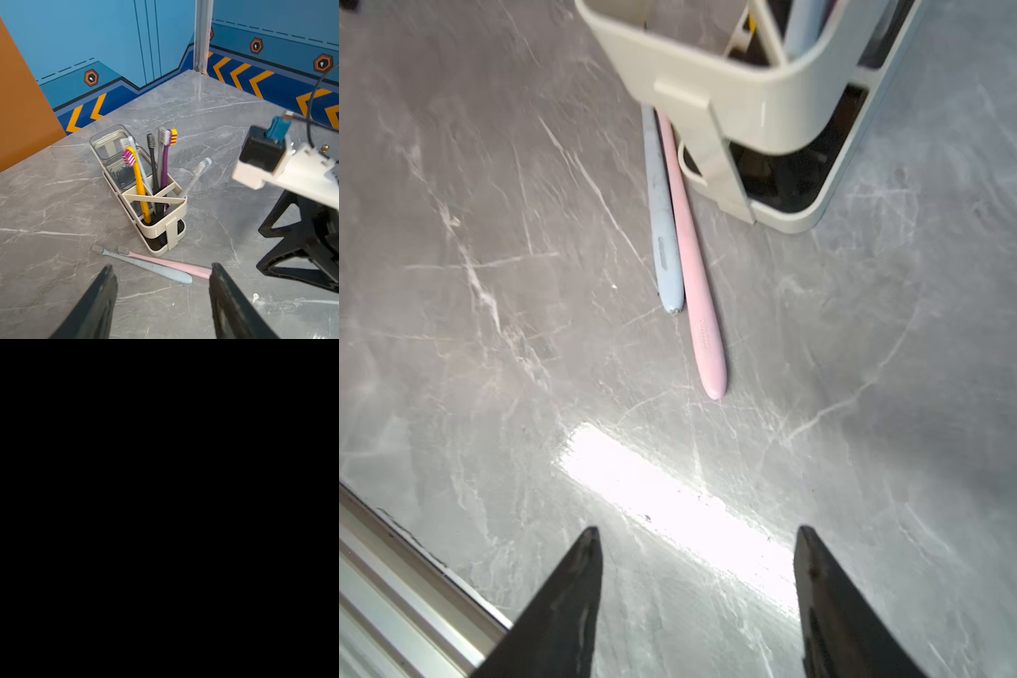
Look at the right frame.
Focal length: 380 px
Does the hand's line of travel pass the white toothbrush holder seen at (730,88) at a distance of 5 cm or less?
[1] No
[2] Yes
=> [1]
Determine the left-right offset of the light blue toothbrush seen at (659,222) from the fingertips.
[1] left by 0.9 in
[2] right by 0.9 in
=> [1]
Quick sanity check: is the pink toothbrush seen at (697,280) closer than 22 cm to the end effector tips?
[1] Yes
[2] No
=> [1]
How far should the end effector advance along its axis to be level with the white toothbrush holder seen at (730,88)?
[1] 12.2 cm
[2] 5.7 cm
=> [2]
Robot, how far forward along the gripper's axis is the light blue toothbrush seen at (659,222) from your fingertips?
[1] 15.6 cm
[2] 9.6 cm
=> [1]
